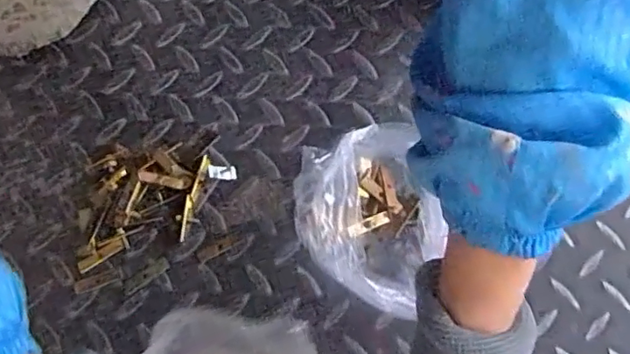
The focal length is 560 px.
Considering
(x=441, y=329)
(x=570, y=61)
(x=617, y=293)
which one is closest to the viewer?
(x=570, y=61)

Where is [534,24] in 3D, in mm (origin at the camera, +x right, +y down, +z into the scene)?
(82, -57, 210)

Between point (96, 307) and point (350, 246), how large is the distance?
0.208 meters

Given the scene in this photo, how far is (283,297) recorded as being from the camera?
439mm

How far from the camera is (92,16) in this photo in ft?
1.688

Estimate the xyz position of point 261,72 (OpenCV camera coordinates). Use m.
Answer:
(-0.048, -0.093, 0.500)

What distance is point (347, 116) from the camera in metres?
0.486

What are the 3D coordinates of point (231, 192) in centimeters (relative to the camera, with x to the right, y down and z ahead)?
(-6.9, 1.3, 46.4)

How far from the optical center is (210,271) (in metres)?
0.445

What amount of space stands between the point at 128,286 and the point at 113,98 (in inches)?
6.55

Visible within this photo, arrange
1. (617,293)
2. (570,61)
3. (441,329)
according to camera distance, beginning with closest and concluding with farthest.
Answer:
(570,61), (441,329), (617,293)

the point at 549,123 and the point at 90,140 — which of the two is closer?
the point at 549,123

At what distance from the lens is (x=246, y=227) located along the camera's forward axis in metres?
0.456

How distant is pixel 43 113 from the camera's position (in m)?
0.491

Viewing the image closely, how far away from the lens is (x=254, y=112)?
1.604 ft

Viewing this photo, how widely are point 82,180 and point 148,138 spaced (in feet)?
0.213

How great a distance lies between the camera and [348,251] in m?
0.386

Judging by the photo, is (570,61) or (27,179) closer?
(570,61)

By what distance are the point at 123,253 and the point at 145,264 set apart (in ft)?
0.065

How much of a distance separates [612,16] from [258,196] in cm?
30.8

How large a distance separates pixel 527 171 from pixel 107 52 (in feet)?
1.359

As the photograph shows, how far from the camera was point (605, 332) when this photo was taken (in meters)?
0.432

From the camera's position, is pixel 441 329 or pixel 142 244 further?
pixel 142 244
